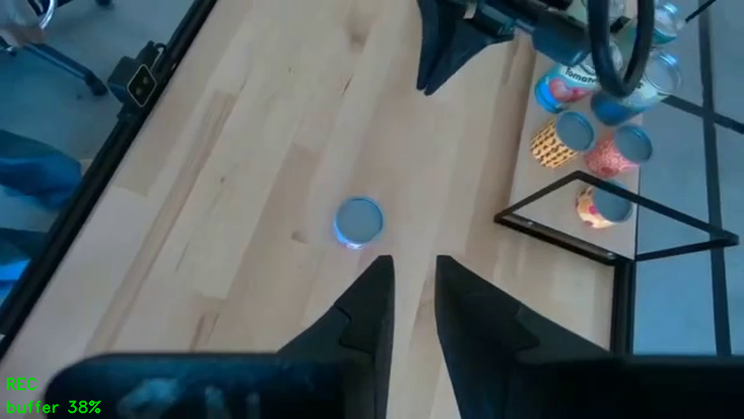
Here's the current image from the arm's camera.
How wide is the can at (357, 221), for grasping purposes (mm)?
68 mm
